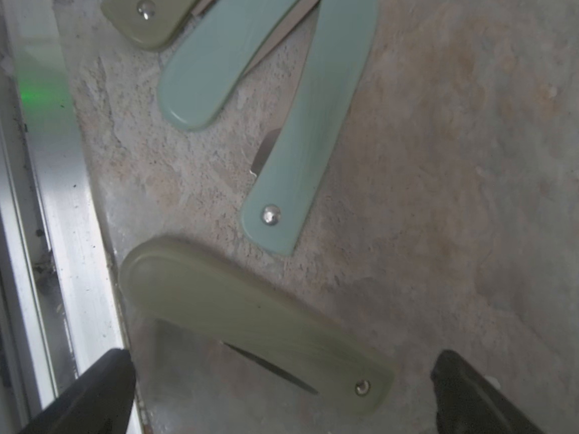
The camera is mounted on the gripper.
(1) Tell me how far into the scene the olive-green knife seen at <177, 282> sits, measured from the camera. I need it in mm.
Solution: I'd say 111 mm.
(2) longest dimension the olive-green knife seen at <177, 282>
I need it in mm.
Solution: Maybe 104 mm.
